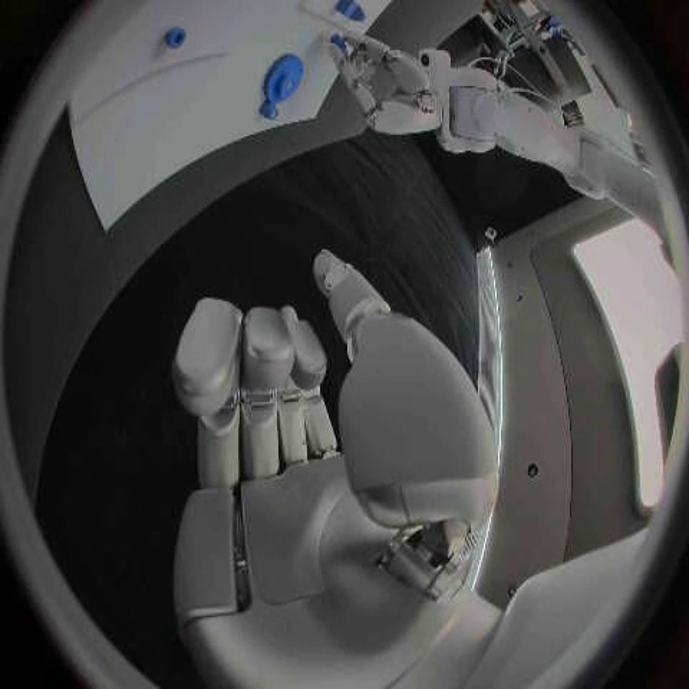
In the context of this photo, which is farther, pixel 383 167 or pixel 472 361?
pixel 472 361

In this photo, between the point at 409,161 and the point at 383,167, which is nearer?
the point at 383,167

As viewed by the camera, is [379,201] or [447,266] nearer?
[379,201]

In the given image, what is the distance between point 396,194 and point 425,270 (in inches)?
20.64

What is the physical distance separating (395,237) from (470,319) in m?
1.271

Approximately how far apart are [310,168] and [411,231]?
0.829m

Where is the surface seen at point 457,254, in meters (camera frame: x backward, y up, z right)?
(-1.894, 0.822, 1.370)

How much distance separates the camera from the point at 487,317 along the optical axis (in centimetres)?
190.2

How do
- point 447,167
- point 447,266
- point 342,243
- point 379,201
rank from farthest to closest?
point 447,167
point 447,266
point 379,201
point 342,243

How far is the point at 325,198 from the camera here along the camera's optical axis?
0.848m

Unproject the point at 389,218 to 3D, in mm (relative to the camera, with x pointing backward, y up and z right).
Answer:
(-1150, 661, 339)

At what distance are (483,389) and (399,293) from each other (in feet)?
4.387

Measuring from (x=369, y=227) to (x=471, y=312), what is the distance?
5.253ft

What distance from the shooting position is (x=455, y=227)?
6.876 ft

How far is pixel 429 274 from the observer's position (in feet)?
4.430

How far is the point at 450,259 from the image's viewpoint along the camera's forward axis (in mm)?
1700

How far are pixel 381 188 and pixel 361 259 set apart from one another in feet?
1.965

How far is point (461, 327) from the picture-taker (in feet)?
5.184

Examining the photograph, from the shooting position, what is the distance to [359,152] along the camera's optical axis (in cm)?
109.9

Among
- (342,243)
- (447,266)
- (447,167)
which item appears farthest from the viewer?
(447,167)

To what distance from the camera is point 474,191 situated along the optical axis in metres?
2.064

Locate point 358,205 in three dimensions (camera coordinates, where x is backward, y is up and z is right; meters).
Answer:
(-0.984, 0.624, 0.111)

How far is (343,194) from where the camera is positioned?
3.058ft
